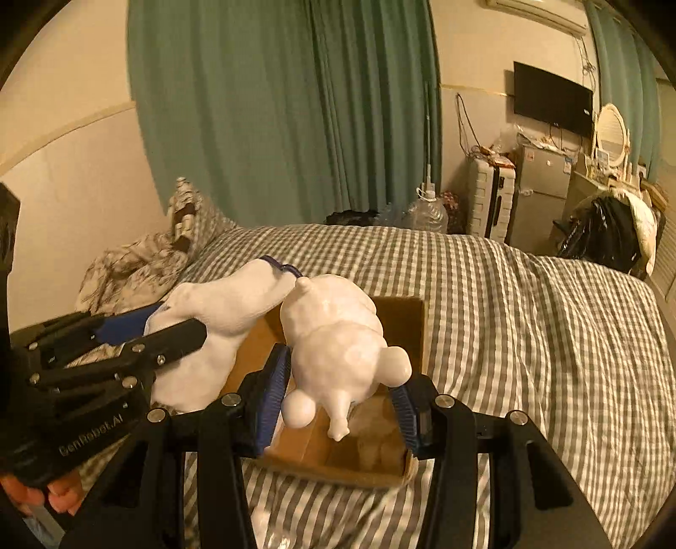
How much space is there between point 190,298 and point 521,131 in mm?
2151

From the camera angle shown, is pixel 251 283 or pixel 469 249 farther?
pixel 469 249

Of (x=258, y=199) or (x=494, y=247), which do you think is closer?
(x=494, y=247)

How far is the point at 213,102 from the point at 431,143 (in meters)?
1.620

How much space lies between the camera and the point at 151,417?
60mm

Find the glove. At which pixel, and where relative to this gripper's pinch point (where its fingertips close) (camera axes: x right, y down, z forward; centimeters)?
(220, 313), offset (-7.1, -1.9, 1.4)

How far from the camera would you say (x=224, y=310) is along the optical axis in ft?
0.475

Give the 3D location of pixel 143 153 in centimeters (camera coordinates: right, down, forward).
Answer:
(-61.2, -40.9, 57.4)

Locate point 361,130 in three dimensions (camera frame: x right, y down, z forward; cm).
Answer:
(19.1, -123.2, 184.3)

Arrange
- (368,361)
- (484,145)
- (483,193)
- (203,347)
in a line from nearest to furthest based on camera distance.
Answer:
1. (368,361)
2. (203,347)
3. (483,193)
4. (484,145)

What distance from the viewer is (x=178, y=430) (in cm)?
6.3

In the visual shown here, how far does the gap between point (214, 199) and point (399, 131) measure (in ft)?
5.038

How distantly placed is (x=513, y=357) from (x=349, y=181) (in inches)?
83.69

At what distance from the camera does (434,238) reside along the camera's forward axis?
52.8cm

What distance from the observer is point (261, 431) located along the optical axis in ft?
0.228

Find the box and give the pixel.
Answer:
(402, 321)

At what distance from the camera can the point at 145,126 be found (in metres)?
0.549

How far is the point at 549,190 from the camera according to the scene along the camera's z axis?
1216 millimetres

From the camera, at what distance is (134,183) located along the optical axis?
22.27 inches
